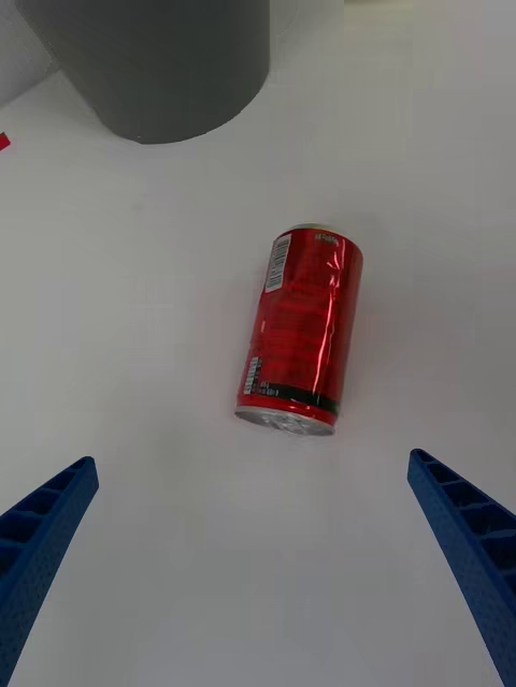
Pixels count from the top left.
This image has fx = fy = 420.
### Length of the can (longest side)?
(A) 15.5 cm
(B) 5.3 cm
(C) 10.8 cm
(D) 7.6 cm
C

